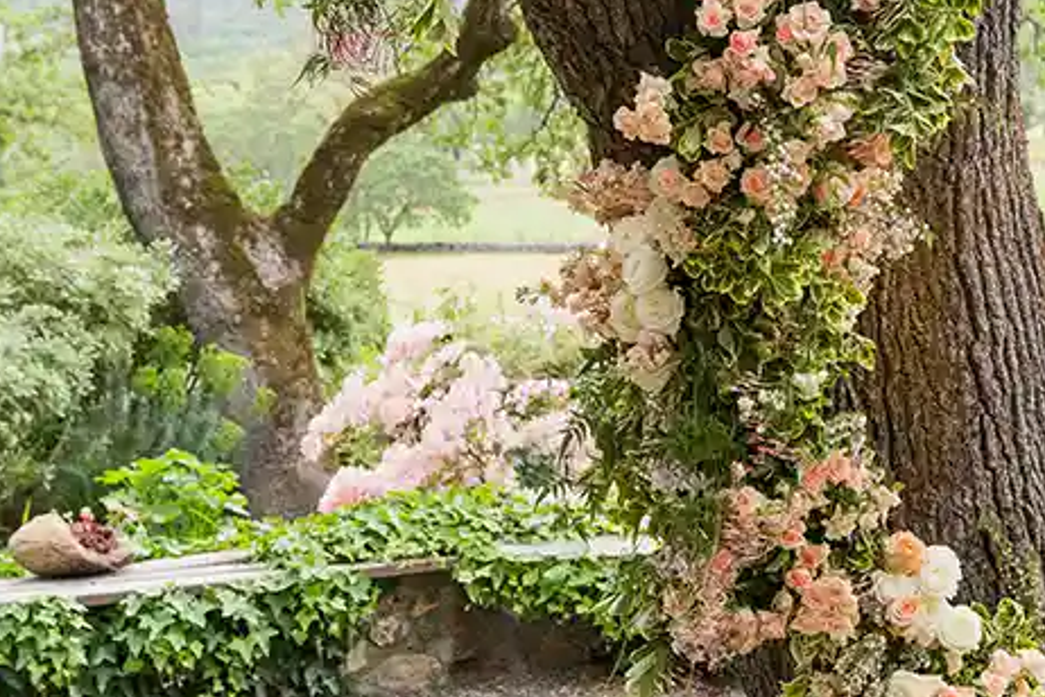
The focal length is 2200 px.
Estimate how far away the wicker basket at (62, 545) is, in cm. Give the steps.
Endpoints: (6, 548), (130, 548)
True size ≈ 27.6 cm
Apparent size = 130 - 6 = 124 px
Distance from the camera = focal length × true size / apparent size = 2200 × 27.6 / 124 = 489.7 cm
